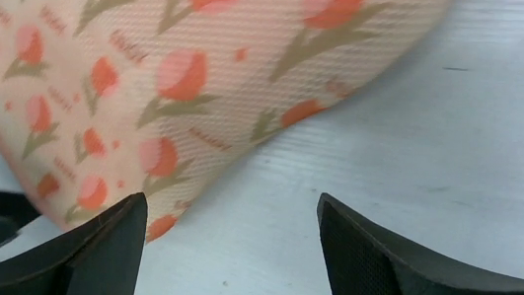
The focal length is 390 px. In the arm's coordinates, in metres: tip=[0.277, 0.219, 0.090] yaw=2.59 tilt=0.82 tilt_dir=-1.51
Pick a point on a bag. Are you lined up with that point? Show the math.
Bag: at (205, 31)
Going straight down, the gripper lands at: (305, 149)
Gap right in the image ≈ -0.030 m
Gap up in the image ≈ 0.062 m
Image right, in the arm's axes = (cos(yaw), sin(yaw)) = (cos(2.59), sin(2.59)) = (-0.852, 0.524)
Image up, in the arm's axes = (-sin(yaw), cos(yaw)) = (-0.524, -0.852)
Move = gap right * image right + gap up * image up = -0.030 * (-0.852, 0.524) + 0.062 * (-0.524, -0.852) = (-0.007, -0.069) m
Goal = tip + move = (0.277, 0.219) + (-0.007, -0.069) = (0.270, 0.150) m
Length of the move = sqrt((-0.007)^2 + (-0.069)^2) = 0.069 m
Lined up (within 0.02 m)? 0.069 >= 0.02, so no
